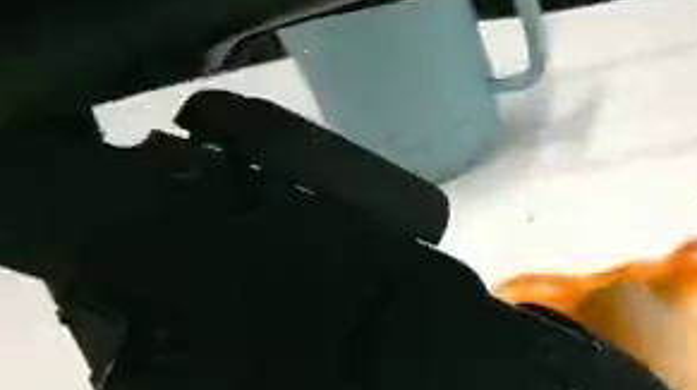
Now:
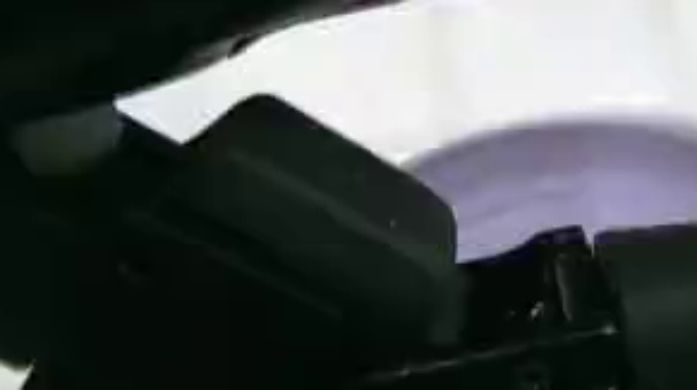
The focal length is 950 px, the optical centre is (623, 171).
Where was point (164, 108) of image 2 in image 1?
[696, 101]
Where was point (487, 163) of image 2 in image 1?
out of view
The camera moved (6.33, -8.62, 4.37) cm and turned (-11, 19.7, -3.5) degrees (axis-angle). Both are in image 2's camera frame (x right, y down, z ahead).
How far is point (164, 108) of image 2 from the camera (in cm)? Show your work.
Same point in image 1: (696, 101)
Lens distortion: small
Corrected for the turn = (696, 101) rotated by (11, -19.7, 3.5) degrees = (369, -100)
Parallax in y = -100 - 108 = -208 px
Pixels from centre = -100 - 171 = -271 px
Depth = (focal length * move down - pixels from centre * move ahead) / parallax = (950 * (-8.62) - (-271) * 4.37) / (-208) = (-8189 - (-1184.27)) / (-208) = -7004.73 / (-208) = 33.7 cm
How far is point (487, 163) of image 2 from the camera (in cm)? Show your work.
Same point in image 1: out of view, so can't triangulate
Depth by eye ~ 28.9 cm
